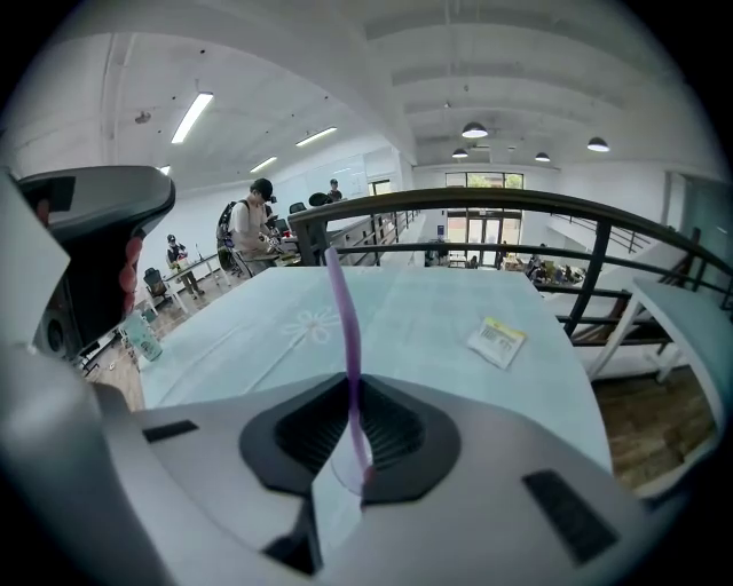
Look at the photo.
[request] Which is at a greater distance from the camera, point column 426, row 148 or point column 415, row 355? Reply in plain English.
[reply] Point column 426, row 148 is further away.
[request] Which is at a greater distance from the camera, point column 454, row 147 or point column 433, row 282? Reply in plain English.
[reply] Point column 454, row 147 is further away.
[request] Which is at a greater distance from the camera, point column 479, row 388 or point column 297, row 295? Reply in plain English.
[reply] Point column 297, row 295 is further away.
